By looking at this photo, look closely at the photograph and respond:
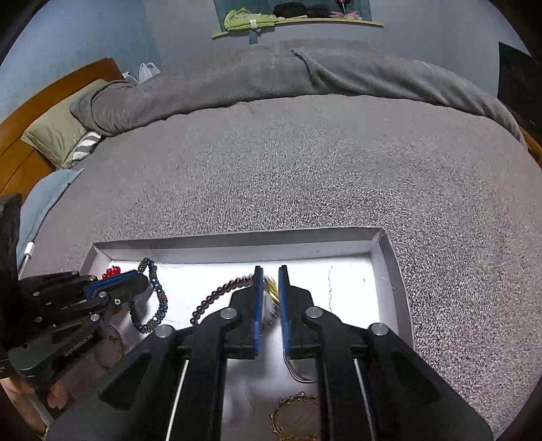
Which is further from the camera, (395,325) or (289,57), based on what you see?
(289,57)

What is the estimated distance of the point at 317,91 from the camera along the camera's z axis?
0.432 m

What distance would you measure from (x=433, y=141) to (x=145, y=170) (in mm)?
519

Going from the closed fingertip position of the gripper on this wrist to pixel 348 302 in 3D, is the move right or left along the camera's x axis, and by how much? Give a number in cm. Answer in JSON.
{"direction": "right", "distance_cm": 5.4}

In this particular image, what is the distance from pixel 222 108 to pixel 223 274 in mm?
488

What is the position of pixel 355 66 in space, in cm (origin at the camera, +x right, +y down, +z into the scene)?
(21.6, -38.6, 37.9)

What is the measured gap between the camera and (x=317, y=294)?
139 millimetres

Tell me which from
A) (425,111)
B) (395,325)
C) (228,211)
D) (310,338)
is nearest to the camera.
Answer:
(310,338)

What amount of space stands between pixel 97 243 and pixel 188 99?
0.526 m

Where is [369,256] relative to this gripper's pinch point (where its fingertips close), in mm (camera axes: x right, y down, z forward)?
(76, -11, 16)

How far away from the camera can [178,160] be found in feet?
1.112

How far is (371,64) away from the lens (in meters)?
0.366

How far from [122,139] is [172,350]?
2.621ft

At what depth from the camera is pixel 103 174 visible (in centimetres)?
41.5

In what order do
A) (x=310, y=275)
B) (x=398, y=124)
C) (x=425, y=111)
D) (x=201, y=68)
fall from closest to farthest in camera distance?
(x=310, y=275) → (x=398, y=124) → (x=425, y=111) → (x=201, y=68)

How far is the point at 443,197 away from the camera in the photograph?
0.553ft

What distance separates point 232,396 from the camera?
0.102 metres

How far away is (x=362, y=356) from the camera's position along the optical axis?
2.42 inches

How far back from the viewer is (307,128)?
31.8 cm

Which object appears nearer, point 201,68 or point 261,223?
point 261,223

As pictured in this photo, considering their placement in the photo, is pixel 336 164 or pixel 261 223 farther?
pixel 336 164

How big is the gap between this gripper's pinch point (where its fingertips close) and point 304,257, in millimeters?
38

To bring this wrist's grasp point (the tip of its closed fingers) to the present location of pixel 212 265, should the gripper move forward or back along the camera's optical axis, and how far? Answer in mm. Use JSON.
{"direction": "forward", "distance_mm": 46}

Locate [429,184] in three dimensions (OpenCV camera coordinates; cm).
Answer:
(18.6, -4.4, 18.6)

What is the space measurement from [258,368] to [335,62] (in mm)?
592

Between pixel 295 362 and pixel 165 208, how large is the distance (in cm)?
23.3

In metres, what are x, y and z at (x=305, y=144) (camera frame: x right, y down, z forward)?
(0.053, -0.113, 0.284)
